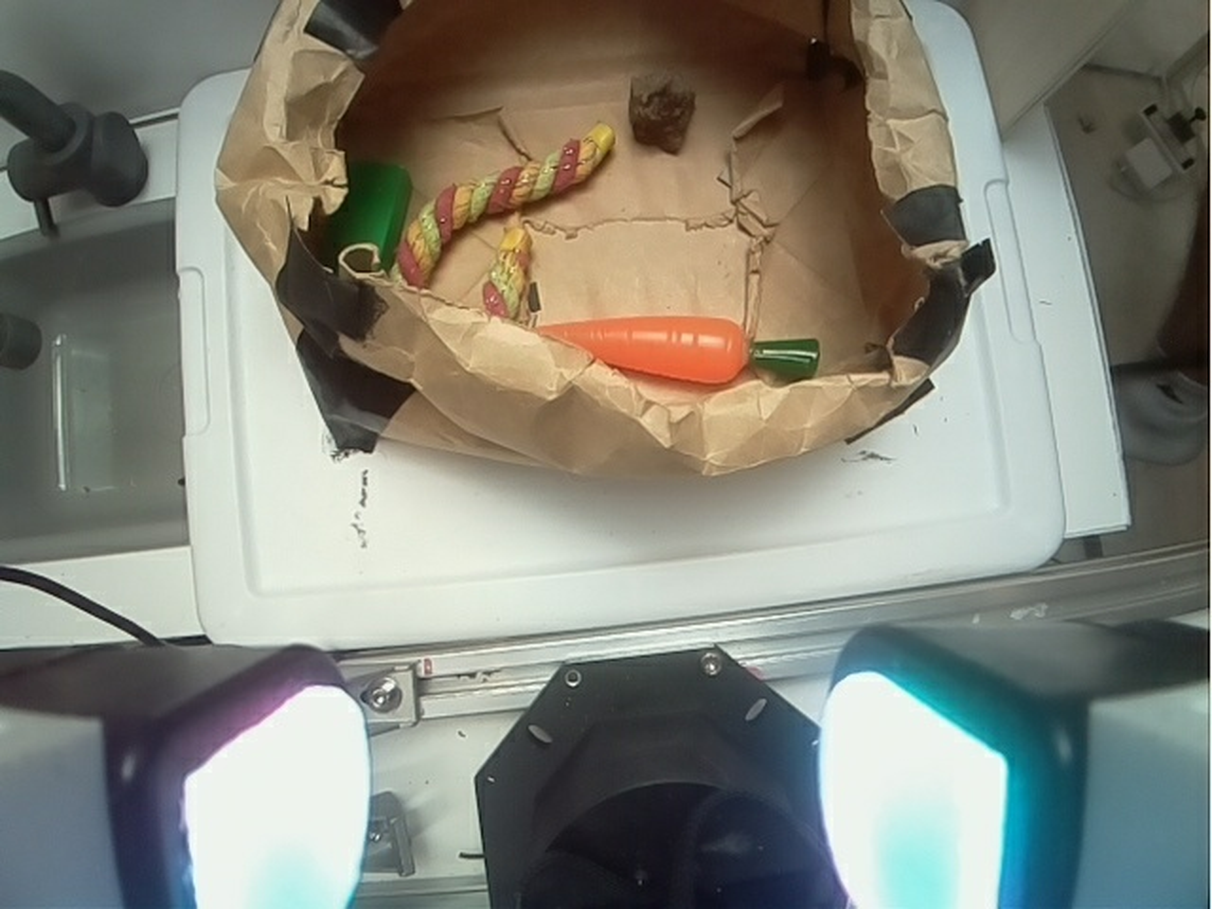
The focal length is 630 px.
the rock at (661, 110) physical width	1.2 inches.
